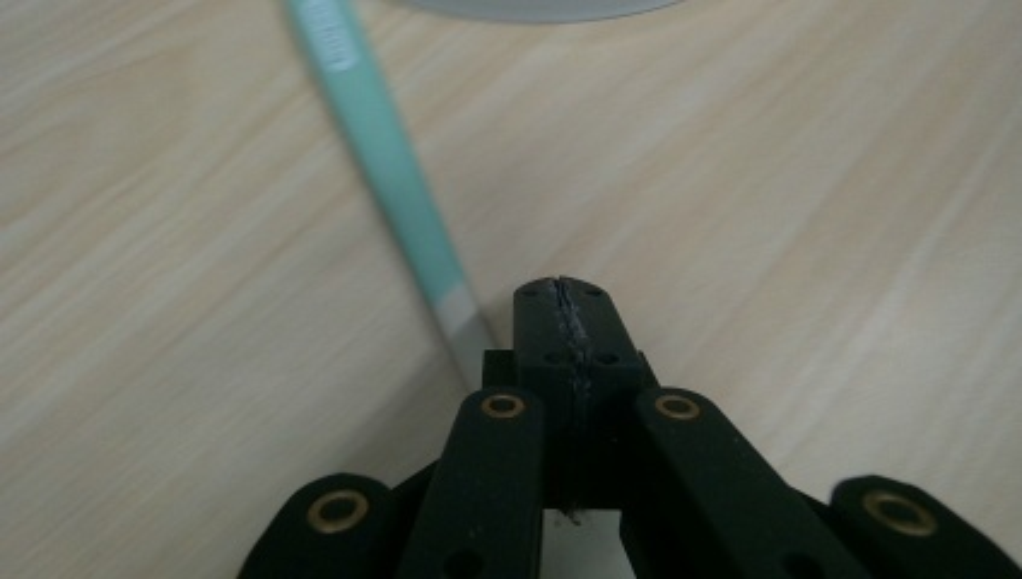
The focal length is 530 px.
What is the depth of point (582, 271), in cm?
12.1
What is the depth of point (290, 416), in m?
0.109
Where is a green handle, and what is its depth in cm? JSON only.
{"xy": [384, 182], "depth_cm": 12.5}
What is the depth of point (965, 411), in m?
0.113
